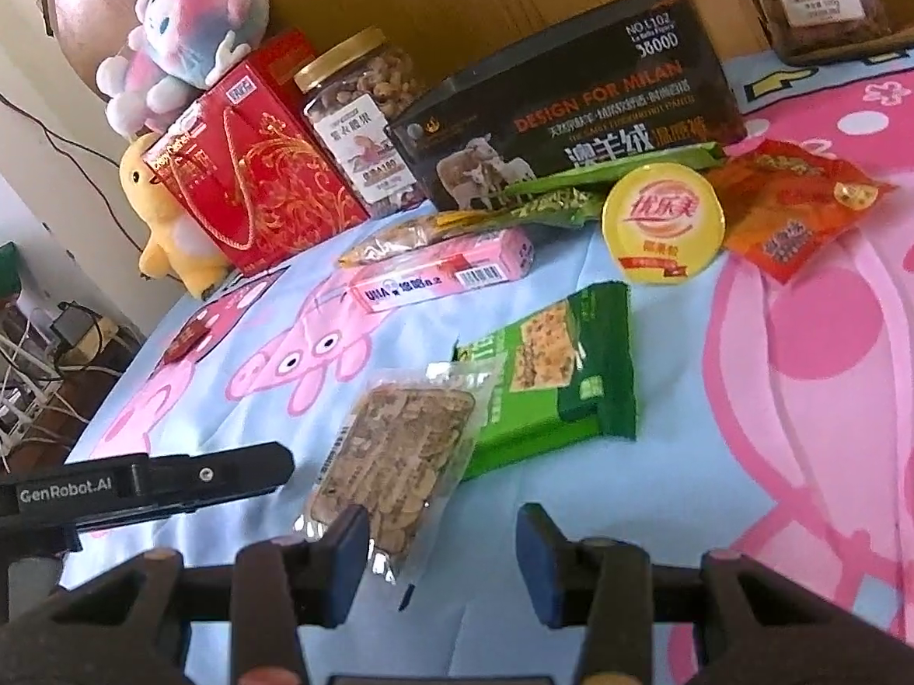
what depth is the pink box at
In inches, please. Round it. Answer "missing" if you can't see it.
around 12 inches
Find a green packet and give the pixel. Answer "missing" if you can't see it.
[557, 363]
